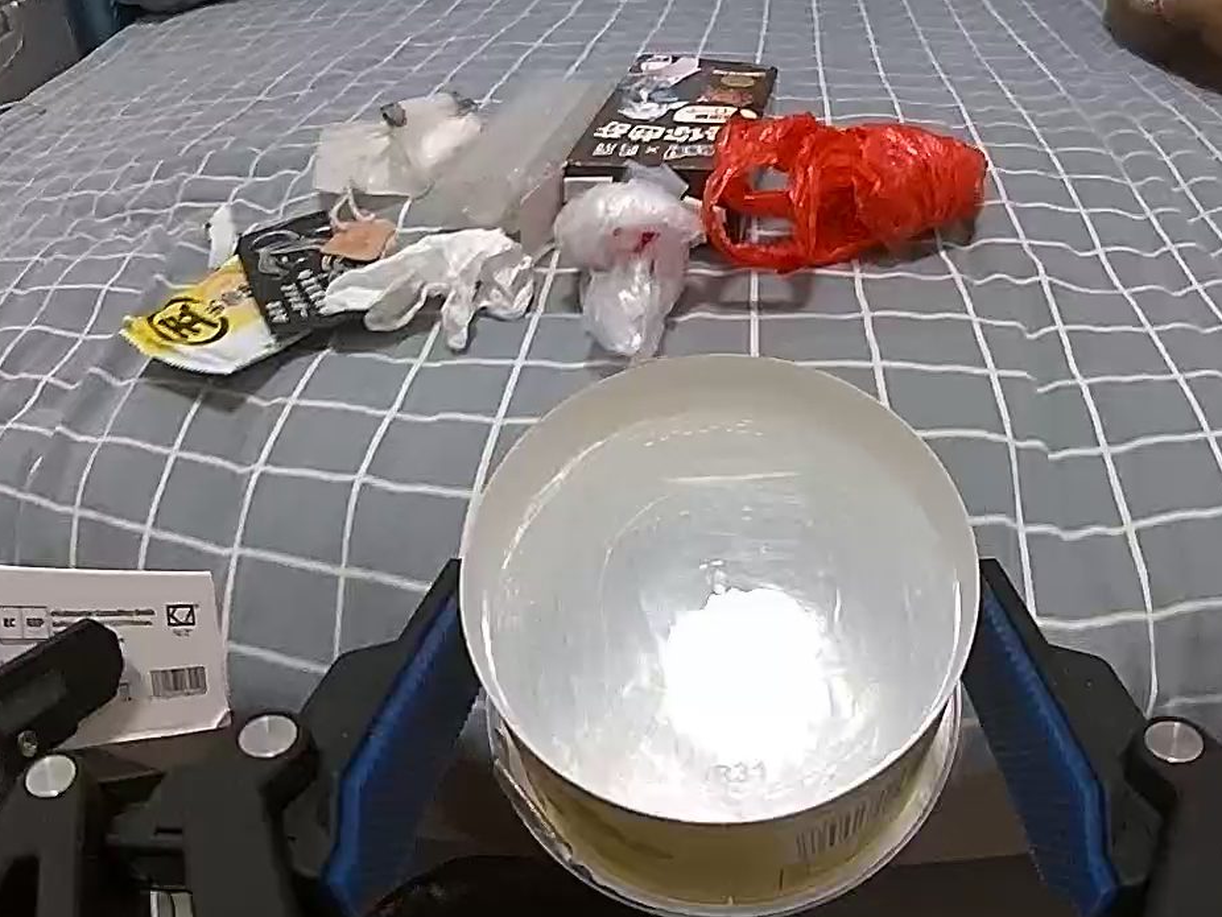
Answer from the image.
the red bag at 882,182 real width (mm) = 64
